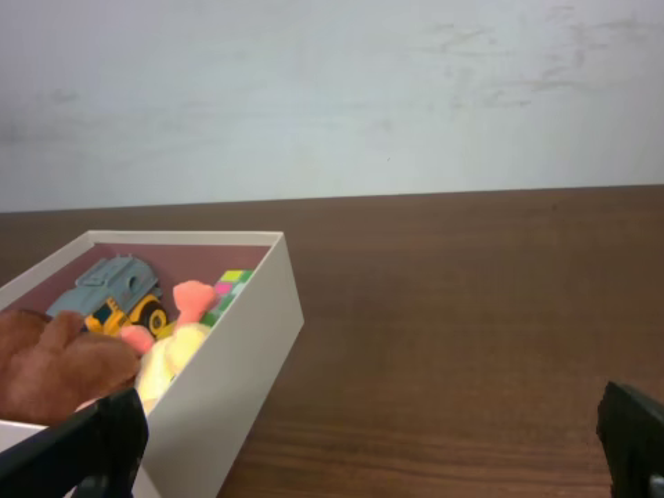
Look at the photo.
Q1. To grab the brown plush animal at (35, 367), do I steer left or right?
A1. Left

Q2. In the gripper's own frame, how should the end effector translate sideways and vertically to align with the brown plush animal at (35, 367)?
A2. Left 20.0 centimetres, down 10.8 centimetres

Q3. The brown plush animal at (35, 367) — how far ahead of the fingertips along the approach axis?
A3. 14.3 centimetres

